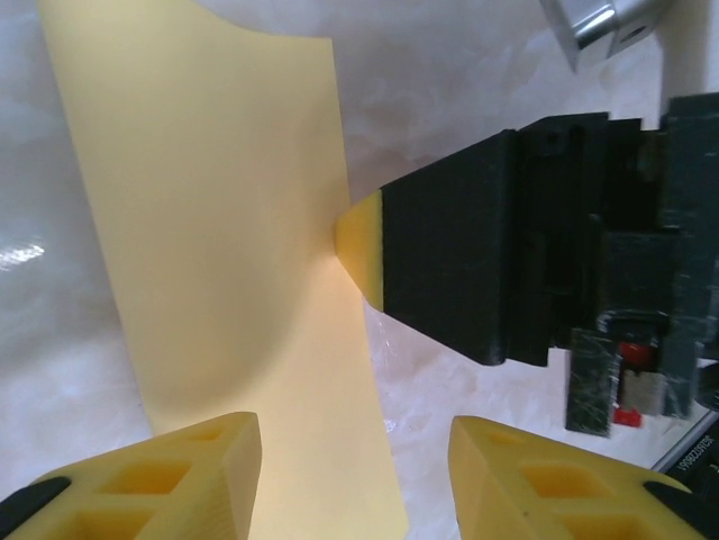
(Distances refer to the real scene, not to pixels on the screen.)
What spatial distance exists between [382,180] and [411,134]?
0.072ft

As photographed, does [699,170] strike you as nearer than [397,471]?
Yes

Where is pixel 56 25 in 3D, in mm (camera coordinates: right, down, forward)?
(-75, -63, 111)

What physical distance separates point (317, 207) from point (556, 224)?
0.082 meters

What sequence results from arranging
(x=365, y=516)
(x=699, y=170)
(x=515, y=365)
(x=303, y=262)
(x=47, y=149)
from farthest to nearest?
(x=515, y=365) → (x=365, y=516) → (x=303, y=262) → (x=47, y=149) → (x=699, y=170)

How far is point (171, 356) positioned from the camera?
136 mm

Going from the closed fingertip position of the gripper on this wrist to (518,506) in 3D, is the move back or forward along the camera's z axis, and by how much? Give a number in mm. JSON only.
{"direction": "back", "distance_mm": 35}

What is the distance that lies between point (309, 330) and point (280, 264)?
0.086ft

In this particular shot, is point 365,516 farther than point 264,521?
Yes

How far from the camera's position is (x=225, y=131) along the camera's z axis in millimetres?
135

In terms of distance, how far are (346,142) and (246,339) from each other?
76mm

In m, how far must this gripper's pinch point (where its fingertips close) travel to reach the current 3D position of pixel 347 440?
0.084

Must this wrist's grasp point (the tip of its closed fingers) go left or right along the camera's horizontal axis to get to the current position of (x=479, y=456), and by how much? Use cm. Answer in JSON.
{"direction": "right", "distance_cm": 2.0}

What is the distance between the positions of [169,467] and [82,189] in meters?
0.084

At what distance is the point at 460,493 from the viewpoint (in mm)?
86

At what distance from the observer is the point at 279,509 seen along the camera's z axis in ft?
0.528

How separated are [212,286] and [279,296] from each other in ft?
0.074

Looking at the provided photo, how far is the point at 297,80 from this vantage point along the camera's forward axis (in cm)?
14.4

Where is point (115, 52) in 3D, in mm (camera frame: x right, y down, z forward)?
(-64, -60, 118)

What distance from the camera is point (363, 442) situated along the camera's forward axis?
0.176 m

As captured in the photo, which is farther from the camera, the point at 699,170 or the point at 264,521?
the point at 264,521

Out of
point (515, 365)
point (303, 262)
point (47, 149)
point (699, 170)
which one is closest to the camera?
point (699, 170)

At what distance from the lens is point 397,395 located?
181mm

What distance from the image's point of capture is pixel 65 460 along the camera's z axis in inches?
4.92

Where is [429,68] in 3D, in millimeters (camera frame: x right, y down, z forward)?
(30, -79, 168)

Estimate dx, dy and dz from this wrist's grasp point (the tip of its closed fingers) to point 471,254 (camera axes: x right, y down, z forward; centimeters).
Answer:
(2.6, -3.9, 0.7)

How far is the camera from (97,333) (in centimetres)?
12.5
